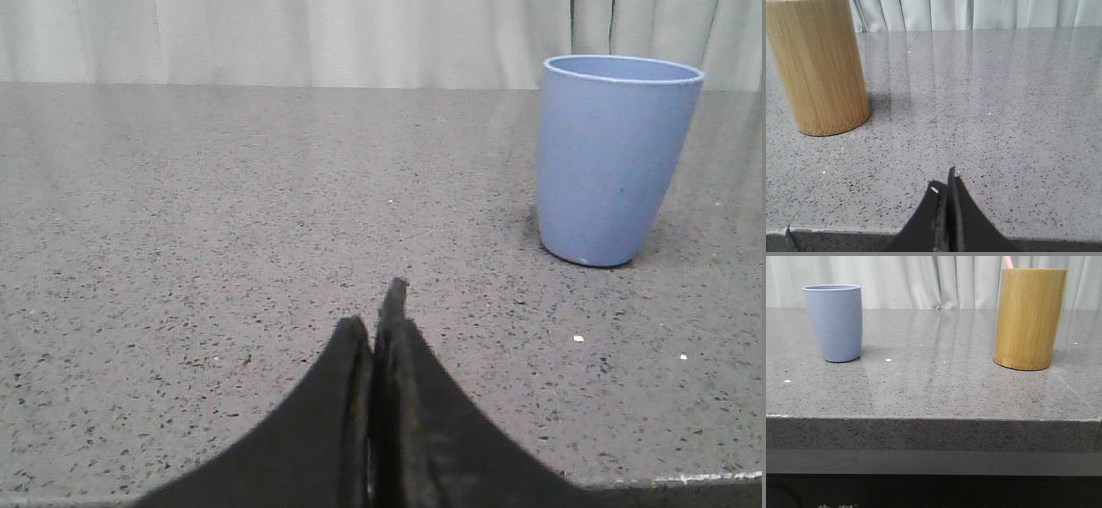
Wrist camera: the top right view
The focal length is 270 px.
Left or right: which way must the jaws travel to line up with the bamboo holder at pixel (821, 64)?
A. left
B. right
A
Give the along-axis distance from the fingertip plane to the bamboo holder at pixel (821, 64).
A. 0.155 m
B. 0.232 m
A
